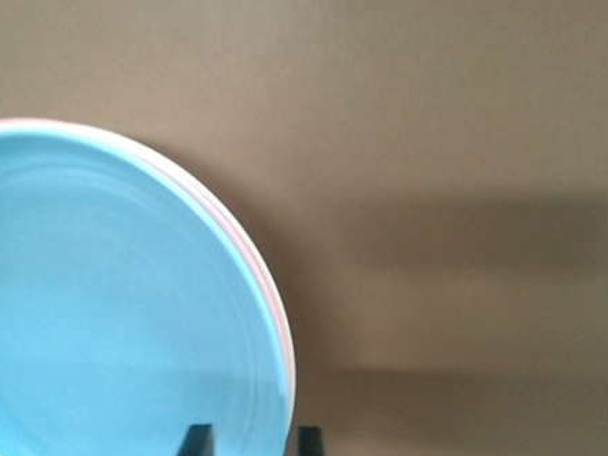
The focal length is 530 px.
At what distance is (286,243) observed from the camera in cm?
22.3

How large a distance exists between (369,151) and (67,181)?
118 mm

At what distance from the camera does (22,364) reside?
0.230 m

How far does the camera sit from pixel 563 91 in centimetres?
19.7

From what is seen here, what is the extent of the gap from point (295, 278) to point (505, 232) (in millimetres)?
86

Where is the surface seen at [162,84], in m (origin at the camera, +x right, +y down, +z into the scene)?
(-0.058, -0.058, 0.220)

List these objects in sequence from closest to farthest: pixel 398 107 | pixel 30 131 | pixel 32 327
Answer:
pixel 30 131, pixel 398 107, pixel 32 327

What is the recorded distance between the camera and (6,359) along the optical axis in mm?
230

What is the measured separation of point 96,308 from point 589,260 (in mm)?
199

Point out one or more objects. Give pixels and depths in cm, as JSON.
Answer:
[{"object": "pink plate", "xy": [279, 326], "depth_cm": 19.0}, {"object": "blue plate", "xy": [56, 345], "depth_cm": 22.7}]

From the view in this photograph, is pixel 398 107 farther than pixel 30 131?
Yes

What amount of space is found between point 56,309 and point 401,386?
152 millimetres

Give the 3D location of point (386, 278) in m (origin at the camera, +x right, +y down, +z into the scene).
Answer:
(0.034, 0.021, 0.218)

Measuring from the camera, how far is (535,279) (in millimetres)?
209

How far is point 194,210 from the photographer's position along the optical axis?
19.6 cm

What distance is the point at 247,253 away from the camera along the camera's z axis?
189 mm

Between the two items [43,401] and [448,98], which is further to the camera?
[43,401]

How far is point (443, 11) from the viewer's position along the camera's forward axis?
0.652ft
